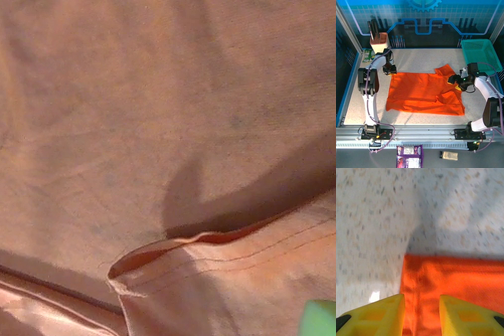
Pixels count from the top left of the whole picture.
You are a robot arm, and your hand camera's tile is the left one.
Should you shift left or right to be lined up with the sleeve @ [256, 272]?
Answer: right
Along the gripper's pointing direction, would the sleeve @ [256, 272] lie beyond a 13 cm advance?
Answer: no
